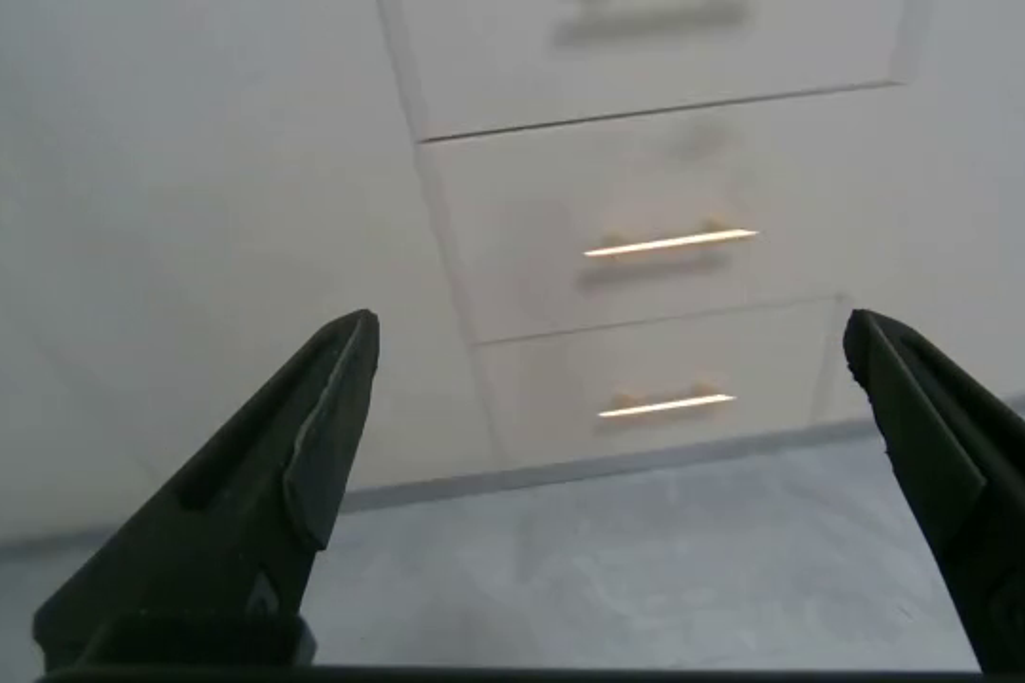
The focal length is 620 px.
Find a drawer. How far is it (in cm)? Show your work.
Location: (745, 353)
Edge pixels: (493, 407), (822, 362)
Size in pixels = √((822 - 493)² + (407 - 362)²) = 332 px
True size ≈ 39.0 cm
Depth = focal length · true size / size in pixels = 620 · 39.0 / 332 = 72.8 cm
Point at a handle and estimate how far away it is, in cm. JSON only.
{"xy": [718, 234], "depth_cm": 58.5}
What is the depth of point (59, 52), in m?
0.419
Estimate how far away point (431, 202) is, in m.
0.531
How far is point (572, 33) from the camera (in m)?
0.452
